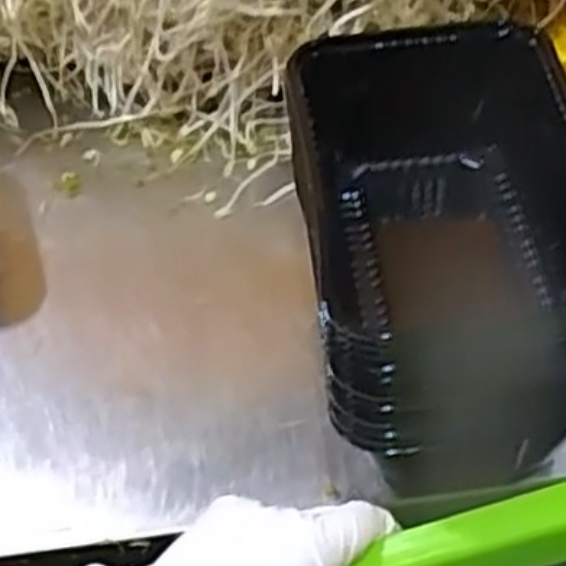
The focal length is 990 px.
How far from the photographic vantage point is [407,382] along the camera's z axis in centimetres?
35.0

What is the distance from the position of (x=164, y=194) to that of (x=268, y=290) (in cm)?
10.5

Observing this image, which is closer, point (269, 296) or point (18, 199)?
point (269, 296)

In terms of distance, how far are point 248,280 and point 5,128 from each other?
216mm

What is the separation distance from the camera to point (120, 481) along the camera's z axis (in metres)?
0.459

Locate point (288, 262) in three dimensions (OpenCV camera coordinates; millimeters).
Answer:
(3, -11, 533)

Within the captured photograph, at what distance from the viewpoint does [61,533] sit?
44.0cm

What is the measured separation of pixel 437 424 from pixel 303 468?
0.099 meters

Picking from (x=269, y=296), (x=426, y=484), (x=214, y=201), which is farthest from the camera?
(x=214, y=201)

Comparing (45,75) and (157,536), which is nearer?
(157,536)

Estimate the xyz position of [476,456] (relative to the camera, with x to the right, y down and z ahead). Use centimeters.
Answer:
(8.1, 7.3, 41.0)

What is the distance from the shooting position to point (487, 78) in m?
0.464

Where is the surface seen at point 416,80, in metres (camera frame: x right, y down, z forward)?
(0.062, -0.095, 0.467)

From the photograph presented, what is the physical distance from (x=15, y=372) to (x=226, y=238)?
137mm

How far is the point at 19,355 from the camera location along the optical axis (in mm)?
512

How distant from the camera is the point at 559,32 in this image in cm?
61.5

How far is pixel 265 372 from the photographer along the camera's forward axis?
0.488m

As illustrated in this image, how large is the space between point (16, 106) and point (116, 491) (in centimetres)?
31.6

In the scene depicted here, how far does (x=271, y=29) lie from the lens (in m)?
0.572

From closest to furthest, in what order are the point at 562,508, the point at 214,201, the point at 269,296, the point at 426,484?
1. the point at 562,508
2. the point at 426,484
3. the point at 269,296
4. the point at 214,201

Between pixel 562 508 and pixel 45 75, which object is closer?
pixel 562 508

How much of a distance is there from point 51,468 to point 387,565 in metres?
0.179

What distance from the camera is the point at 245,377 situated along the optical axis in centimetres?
48.9
